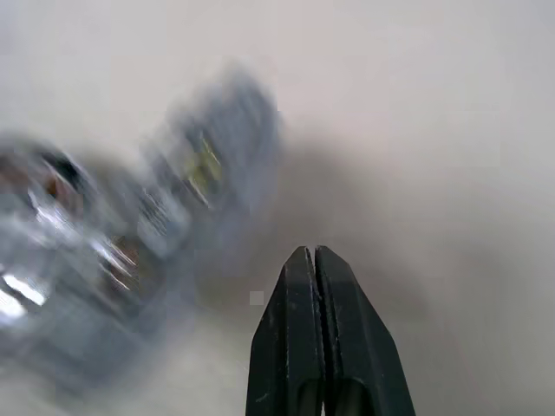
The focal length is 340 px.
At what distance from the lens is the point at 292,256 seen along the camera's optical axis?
9.4 cm

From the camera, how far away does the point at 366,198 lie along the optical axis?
0.124 metres

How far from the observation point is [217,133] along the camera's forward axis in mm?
124

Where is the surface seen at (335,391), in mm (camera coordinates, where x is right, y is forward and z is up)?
(11, 61, -33)

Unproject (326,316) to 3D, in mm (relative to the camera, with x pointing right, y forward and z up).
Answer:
(11, 71, -23)

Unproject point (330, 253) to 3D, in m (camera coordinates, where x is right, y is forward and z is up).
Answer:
(0.016, 0.093, -0.013)

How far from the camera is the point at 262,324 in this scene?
0.252ft

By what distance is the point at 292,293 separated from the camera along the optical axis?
7.5 centimetres

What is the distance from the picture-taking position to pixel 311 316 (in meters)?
0.070

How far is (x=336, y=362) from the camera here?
0.062m

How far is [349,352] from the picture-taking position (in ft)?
0.206

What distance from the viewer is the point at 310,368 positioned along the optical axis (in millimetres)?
61

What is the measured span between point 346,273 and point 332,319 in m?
0.015
